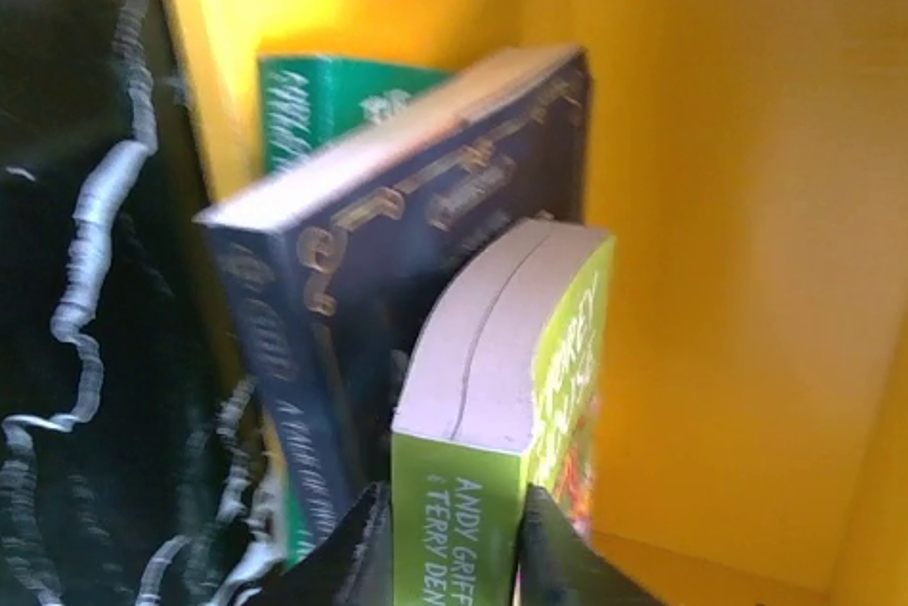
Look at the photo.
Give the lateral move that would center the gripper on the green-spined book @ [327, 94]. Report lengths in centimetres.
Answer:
3.2 centimetres to the left
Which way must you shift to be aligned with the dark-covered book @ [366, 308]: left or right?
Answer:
Left
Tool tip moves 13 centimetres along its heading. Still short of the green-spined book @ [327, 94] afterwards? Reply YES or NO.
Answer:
NO
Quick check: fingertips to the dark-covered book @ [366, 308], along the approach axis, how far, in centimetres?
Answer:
~3.8 centimetres
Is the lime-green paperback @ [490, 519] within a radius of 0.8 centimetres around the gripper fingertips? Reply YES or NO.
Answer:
NO
